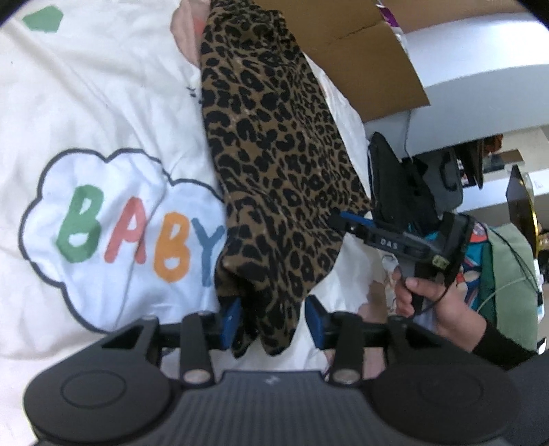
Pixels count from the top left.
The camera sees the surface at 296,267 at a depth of 9 in.
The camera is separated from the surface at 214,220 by 7 in.
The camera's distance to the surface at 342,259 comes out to 13 in.
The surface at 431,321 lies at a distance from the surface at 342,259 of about 6 in.
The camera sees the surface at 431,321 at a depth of 11 in.
